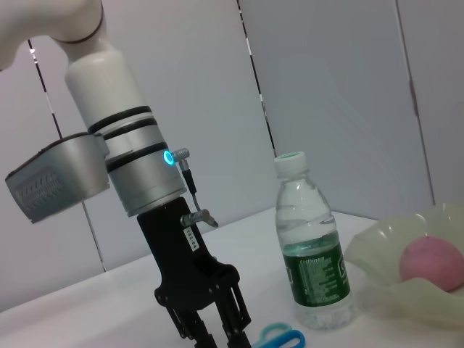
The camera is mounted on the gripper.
1. Nudging the bottle seen at (305, 220) so it sits nearer the image's vertical centre line means moving it which way, right or left? Return JSON.
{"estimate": "left"}
2. If this image were a map with north pointing down, which of the bottle seen at (305, 220) or the scissors seen at (287, 333) would lie further north? Return JSON.
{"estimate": "the scissors"}
